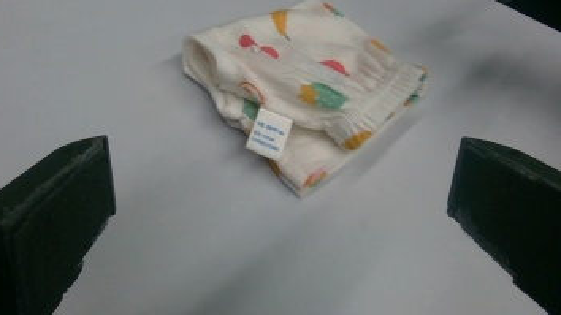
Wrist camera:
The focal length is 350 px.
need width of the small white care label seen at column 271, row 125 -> 0.021 meters
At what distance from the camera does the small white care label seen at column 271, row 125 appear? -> 0.198 meters
